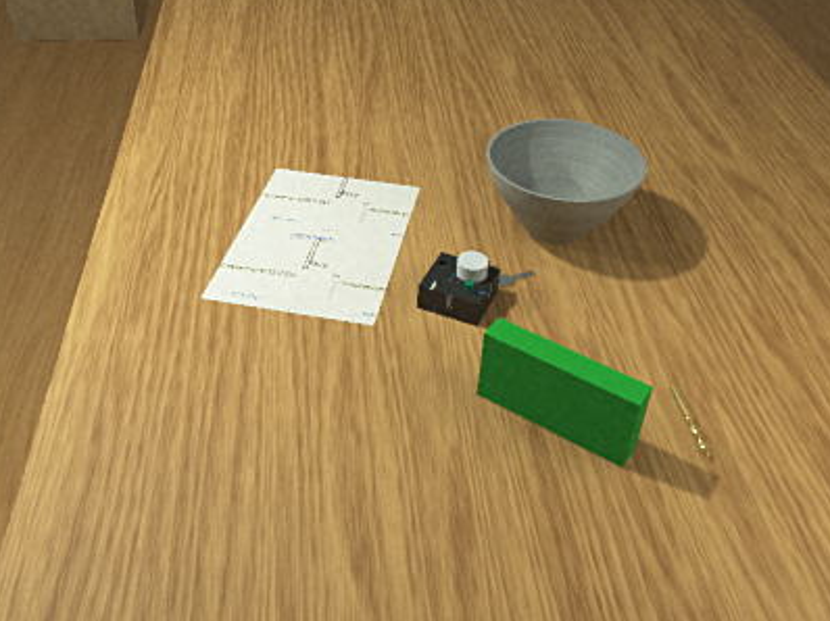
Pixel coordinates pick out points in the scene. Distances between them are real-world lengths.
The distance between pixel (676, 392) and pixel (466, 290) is 9.9 inches.
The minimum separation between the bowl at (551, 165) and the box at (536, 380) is 8.1 inches.
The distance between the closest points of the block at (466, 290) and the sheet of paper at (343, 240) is 1.7 inches.
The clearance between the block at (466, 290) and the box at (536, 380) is 3.3 inches.
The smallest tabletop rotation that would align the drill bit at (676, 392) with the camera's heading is 10°.
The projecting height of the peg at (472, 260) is 0.7 inches.
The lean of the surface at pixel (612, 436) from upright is 0°.
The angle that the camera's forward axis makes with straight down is 49°.
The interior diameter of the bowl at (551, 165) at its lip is 7.4 inches.
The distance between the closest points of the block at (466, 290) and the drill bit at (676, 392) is 8.6 inches.
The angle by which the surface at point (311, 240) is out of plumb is 90°.
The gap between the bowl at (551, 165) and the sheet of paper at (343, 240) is 4.9 inches.
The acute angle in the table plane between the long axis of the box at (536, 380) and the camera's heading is 58°.
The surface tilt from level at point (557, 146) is 64°.
